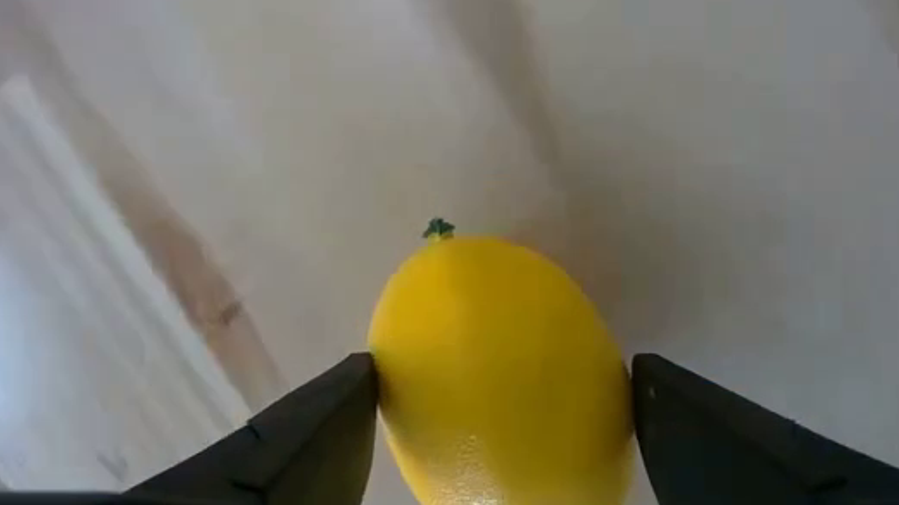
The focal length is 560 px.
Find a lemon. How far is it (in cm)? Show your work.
Position in the image: (502, 376)
Edge pixels: (374, 357), (630, 436)
Span in pixels = sqrt((630 - 374)**2 + (436 - 357)**2) = 268 px
True span ~ 4.9 cm
Depth = focal length * true span / span in pixels = 560 * 4.9 / 268 = 10.2 cm
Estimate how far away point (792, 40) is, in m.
0.113
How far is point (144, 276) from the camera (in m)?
0.146
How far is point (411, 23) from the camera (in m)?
0.123
